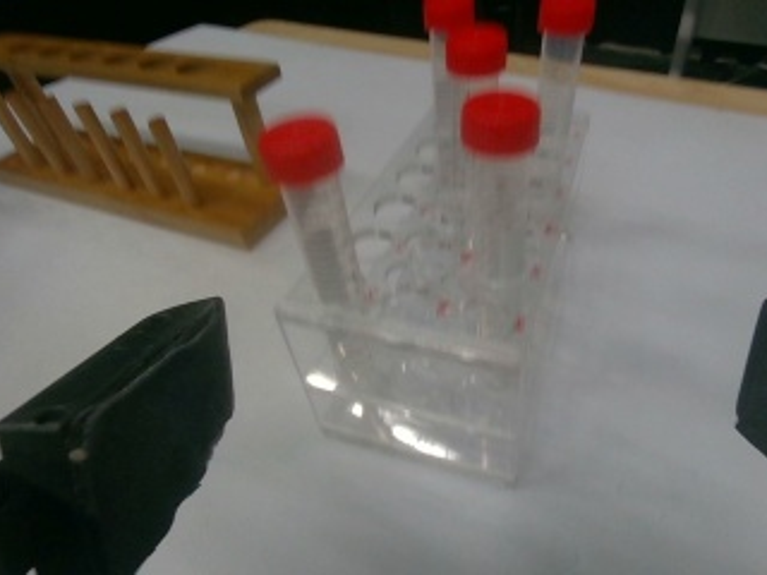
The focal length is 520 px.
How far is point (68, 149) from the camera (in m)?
0.329
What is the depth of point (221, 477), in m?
0.201
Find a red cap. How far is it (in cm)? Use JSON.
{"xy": [298, 142], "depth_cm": 12.9}
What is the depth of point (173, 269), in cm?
29.9
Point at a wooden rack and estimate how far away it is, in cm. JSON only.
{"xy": [200, 195], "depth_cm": 32.6}
